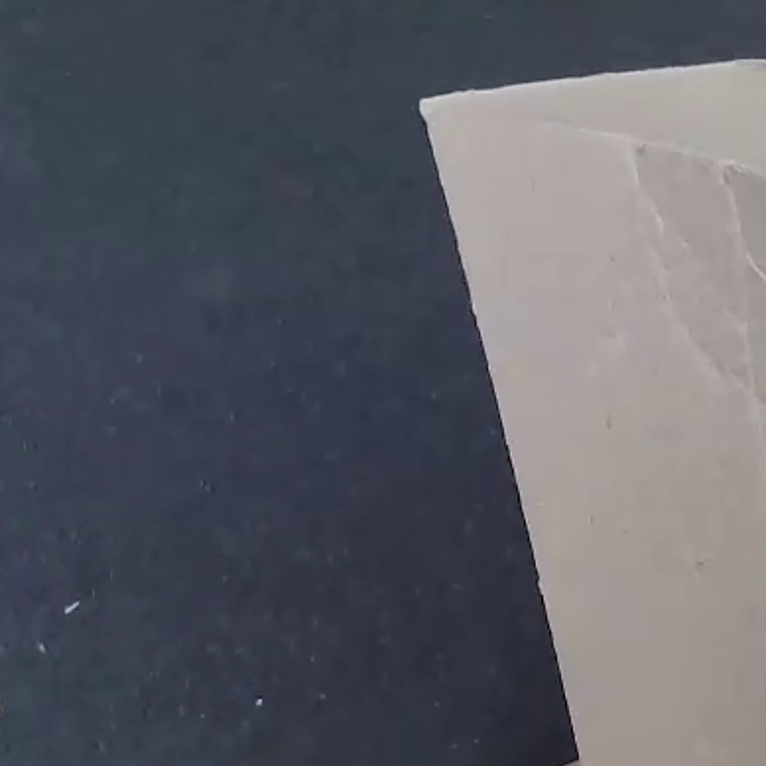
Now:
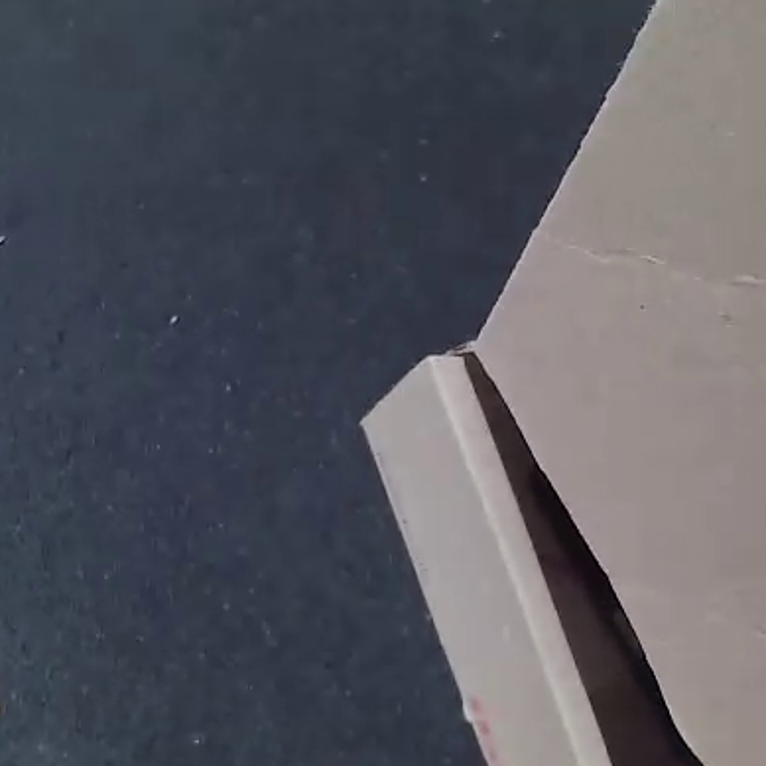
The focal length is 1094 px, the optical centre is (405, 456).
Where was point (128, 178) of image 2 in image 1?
[207, 549]
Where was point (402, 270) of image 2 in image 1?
[487, 653]
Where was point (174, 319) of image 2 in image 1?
[259, 704]
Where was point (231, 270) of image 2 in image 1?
[316, 654]
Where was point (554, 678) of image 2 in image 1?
out of view
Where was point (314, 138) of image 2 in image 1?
[398, 511]
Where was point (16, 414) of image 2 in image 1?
out of view
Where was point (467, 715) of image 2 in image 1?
out of view
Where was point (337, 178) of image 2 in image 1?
[422, 555]
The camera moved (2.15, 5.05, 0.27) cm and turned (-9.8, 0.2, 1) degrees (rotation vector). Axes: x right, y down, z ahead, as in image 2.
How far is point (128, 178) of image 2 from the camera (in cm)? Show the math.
Same point in image 1: (207, 549)
Lens distortion: too large to triangulate
Depth by eye: about 26.8 cm
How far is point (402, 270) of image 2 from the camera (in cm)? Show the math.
Same point in image 1: (487, 653)
Lens distortion: small
Without the rotation = (487, 653) rotated by (9.8, -0.2, -1) degrees = (484, 462)
Disparity in y = 462 - 270 = 192 px
Pixels from centre = 462 - 456 = 6 px
Depth = (focal length * move down - pixels from centre * move ahead) / disparity = (1094 * 5.05 - 6 * 0.27) / 192 = (5524.7 - 1.62) / 192 = 5523.08 / 192 = 28.8 cm
